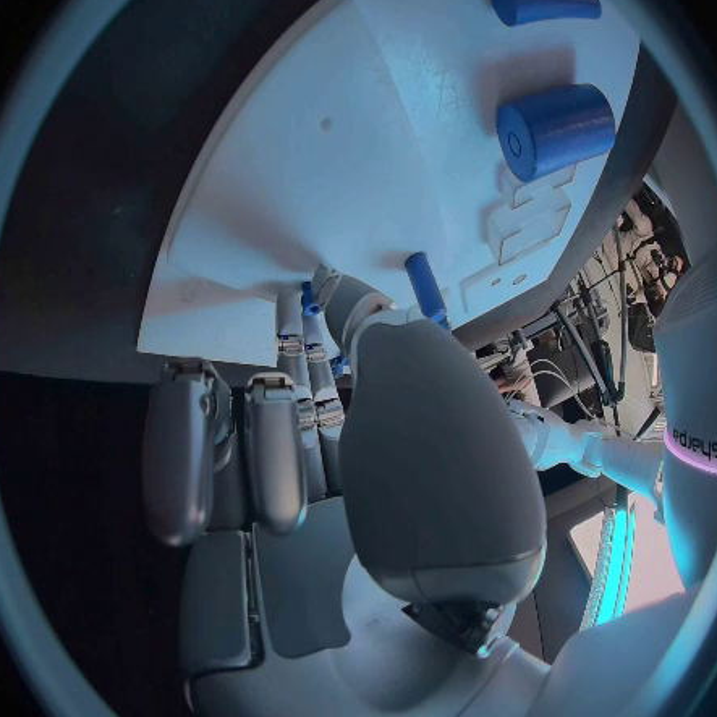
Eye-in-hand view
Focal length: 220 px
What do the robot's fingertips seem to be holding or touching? A small blue piece
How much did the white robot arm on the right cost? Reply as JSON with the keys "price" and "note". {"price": null, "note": "The photo doesn't show what the arm cost, so I can't tell."}
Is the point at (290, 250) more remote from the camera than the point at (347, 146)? yes
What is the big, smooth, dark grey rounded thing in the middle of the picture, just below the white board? It is part of the robot hand, apparently its thumb.
